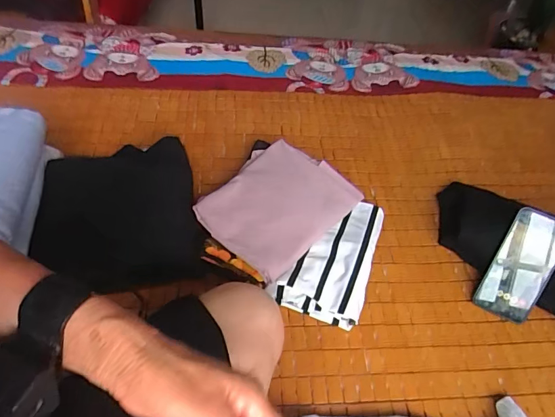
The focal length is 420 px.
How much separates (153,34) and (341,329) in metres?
0.894

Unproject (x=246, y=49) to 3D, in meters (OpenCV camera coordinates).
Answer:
(-0.078, -0.403, 1.058)

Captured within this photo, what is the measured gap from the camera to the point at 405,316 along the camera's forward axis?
0.626 metres

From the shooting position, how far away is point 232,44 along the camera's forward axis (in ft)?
3.582

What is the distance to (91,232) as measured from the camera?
63.1cm

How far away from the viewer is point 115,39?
40.73 inches

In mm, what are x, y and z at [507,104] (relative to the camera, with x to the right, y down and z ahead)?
(546, -247, 991)

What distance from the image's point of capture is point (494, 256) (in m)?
0.626

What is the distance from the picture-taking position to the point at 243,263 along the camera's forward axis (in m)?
0.605

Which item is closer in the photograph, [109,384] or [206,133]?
[109,384]

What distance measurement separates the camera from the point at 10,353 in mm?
266

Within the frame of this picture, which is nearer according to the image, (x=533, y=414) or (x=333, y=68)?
(x=533, y=414)

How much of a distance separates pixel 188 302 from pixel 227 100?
535mm

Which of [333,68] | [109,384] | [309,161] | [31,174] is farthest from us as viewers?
[333,68]

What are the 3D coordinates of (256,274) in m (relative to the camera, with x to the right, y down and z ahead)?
(-0.031, 0.096, 0.605)

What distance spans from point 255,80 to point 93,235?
552mm

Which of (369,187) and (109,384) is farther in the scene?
(369,187)

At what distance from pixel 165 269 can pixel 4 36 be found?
810mm

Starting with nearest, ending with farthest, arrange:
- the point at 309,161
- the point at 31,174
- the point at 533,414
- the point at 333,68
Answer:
the point at 533,414 → the point at 31,174 → the point at 309,161 → the point at 333,68

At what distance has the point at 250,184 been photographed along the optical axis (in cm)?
68.4

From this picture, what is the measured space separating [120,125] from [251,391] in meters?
0.729

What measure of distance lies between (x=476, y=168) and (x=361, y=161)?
242 mm

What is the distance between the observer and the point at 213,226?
0.632 meters
